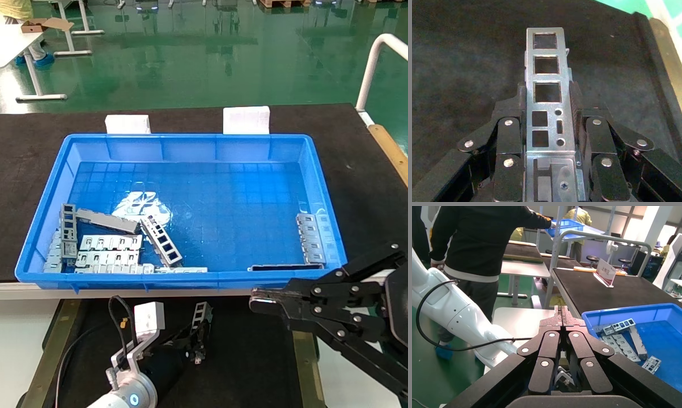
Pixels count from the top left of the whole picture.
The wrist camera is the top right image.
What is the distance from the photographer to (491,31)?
0.20m

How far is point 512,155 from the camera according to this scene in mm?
101

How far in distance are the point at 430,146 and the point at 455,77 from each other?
5.1cm

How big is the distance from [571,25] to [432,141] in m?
0.18

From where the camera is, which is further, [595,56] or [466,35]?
[595,56]

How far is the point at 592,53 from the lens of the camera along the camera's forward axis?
27.0cm

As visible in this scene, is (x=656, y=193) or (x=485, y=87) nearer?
(x=656, y=193)

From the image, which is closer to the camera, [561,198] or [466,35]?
[561,198]

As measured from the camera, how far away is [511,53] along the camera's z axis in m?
0.21

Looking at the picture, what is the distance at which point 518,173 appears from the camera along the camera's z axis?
93 millimetres

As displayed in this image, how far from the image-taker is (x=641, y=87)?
11.77 inches

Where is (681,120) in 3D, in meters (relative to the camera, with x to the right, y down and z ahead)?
(0.163, 0.024, 0.318)

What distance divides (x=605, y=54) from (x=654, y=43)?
4.14 inches

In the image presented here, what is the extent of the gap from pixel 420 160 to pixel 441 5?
0.12 m

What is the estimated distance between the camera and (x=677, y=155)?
295 millimetres

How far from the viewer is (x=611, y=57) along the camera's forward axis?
0.29 meters

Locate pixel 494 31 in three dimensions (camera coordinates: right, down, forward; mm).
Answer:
(-44, -58, 206)
